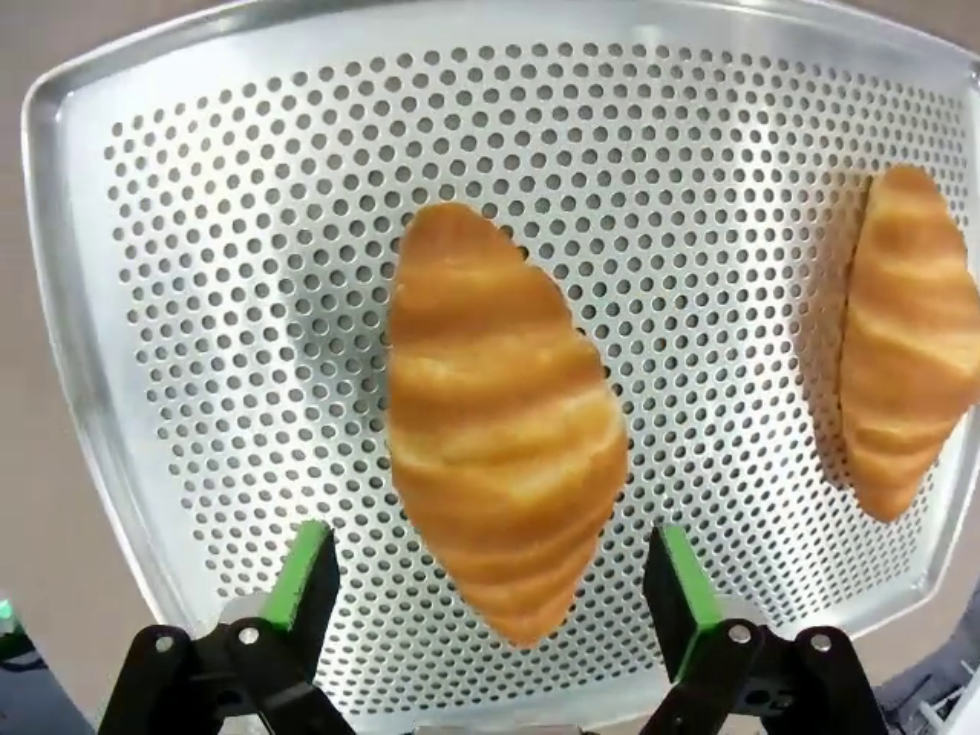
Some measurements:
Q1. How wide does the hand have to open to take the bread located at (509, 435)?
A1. 6.5 centimetres

